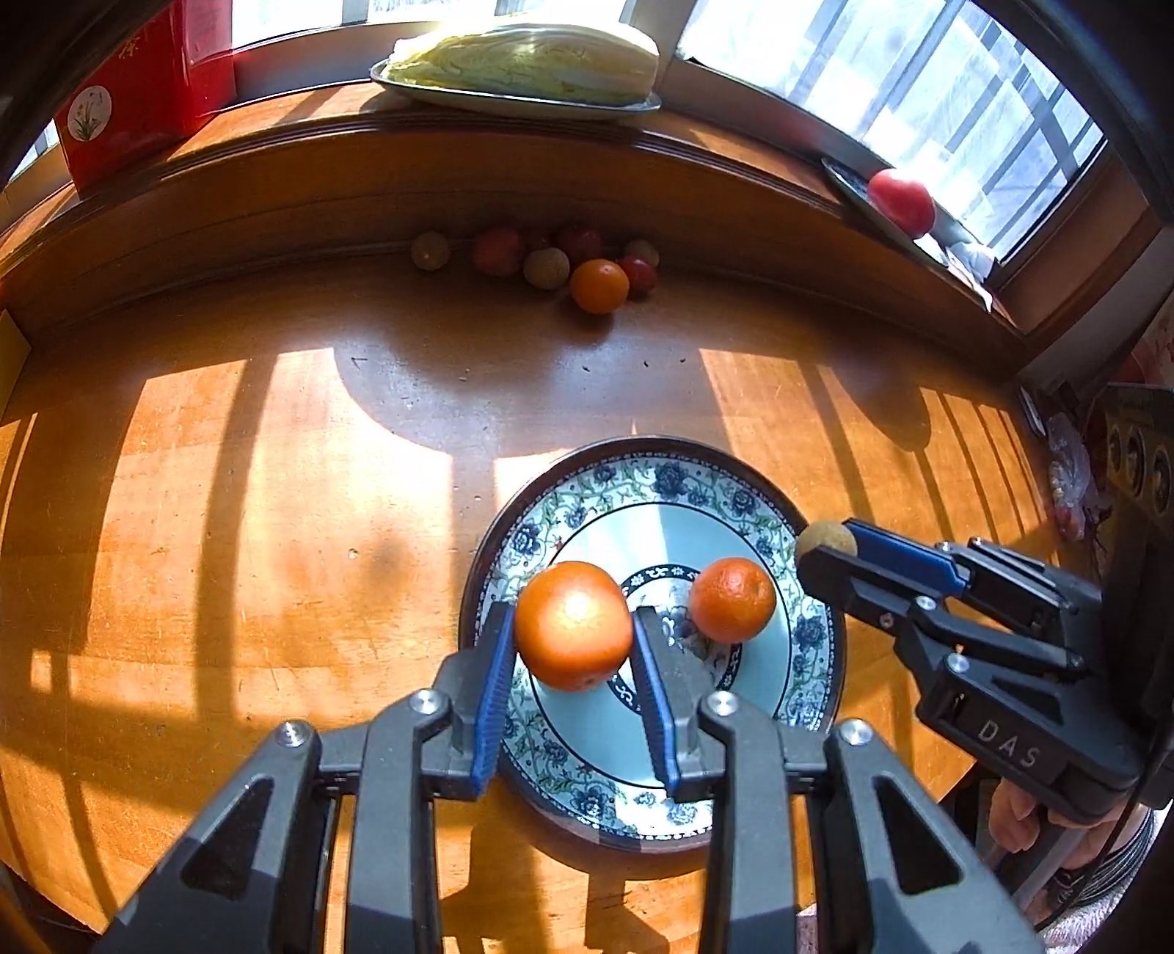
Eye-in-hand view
If you set aside whichever of the red fruit near [499, 249] and the smooth orange near [572, 624] is farther from the camera, is the smooth orange near [572, 624] what remains?
1. yes 2. no
1.
A graduated filter darkens the photo progressively toward its top edge. Which of the smooth orange near [572, 624] or the red fruit near [499, 249] gets darkened more?
1. the smooth orange 2. the red fruit
2.
Suppose the smooth orange near [572, 624] were placed in the red fruit near [499, 249]'s spot. Would it appear larger in the camera image than it does now?
1. yes 2. no
2.
